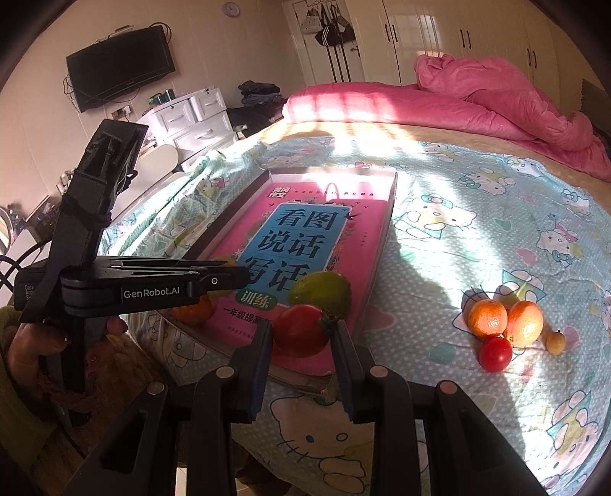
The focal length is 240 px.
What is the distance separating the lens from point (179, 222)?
1.295 feet

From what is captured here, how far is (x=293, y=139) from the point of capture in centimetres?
57.5

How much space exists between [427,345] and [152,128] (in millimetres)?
1583

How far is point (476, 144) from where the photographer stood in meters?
0.417

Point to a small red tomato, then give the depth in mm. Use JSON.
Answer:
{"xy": [495, 354], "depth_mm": 128}

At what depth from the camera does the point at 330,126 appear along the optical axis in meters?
0.657

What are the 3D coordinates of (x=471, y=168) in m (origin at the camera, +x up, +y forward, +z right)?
(0.191, 0.339, 0.328)

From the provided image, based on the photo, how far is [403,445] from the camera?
44 mm

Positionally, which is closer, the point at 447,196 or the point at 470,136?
the point at 447,196

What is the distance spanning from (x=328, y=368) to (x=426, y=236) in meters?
0.190

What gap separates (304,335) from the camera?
0.111 m

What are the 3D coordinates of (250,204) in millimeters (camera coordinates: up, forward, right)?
(101, 365, -85)

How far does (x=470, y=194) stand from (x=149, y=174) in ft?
4.388

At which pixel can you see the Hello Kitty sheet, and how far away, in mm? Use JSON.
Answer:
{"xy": [476, 237], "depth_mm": 231}

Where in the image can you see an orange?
[195,310]

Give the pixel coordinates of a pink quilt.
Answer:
(496, 102)

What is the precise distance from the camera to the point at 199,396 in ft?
0.210

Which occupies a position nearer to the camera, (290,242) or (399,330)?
(399,330)

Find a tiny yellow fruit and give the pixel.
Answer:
(553, 341)

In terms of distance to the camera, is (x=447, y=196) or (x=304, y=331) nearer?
(x=304, y=331)

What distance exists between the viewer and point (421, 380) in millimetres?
151

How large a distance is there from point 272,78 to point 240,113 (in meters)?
1.211
